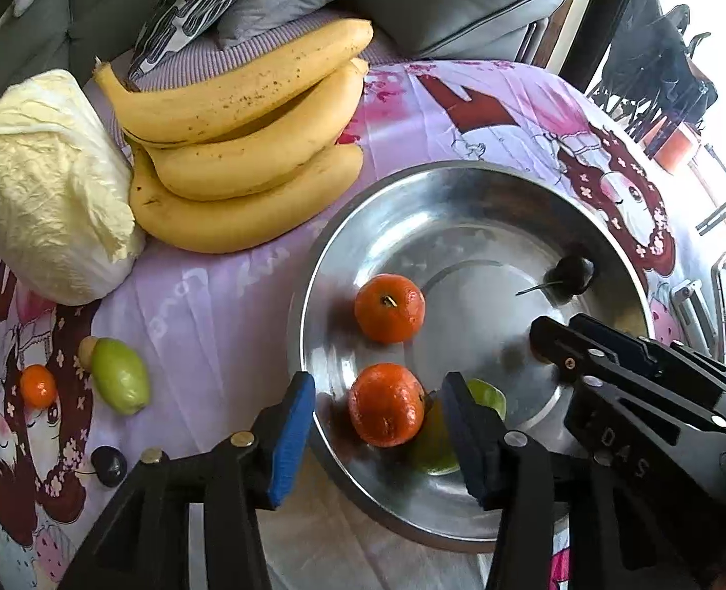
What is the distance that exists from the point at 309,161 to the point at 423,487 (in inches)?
8.01

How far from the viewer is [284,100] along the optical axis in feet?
0.55

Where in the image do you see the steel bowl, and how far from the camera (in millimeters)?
(326, 265), 167 millimeters

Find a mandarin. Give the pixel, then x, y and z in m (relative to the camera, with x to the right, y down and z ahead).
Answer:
[386, 405], at (0.010, 0.049, 0.133)

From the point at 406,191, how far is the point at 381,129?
0.345ft

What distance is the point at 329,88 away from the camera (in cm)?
18.0

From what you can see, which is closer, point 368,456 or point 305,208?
point 368,456

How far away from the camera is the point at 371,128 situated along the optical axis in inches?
9.97

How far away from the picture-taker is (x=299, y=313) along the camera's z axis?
0.501 feet

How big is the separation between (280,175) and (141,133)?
0.303 ft

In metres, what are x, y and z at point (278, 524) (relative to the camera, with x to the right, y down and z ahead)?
(-0.048, 0.127, 0.136)

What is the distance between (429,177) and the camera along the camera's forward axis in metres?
0.19

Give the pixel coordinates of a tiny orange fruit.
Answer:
[38,386]

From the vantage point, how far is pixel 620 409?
0.211 feet

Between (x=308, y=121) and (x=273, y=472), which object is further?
(x=308, y=121)

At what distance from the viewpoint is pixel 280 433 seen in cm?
8.2

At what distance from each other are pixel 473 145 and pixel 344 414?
24.4 centimetres

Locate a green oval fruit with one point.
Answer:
(120, 375)

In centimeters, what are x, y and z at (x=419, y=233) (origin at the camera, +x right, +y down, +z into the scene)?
(3.8, -4.1, 20.4)

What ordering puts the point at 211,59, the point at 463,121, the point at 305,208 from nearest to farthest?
1. the point at 305,208
2. the point at 463,121
3. the point at 211,59

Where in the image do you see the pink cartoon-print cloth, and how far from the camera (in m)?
(214, 316), 0.183 m

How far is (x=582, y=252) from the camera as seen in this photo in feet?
0.63

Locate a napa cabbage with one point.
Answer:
(44, 188)
